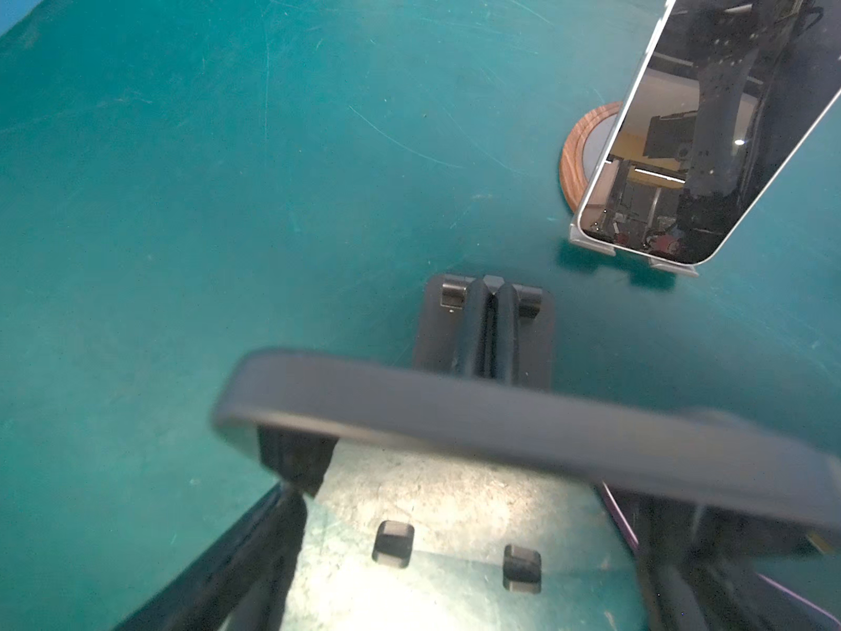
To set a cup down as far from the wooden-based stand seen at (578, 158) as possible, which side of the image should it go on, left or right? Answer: left
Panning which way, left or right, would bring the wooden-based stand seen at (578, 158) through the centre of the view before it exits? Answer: right
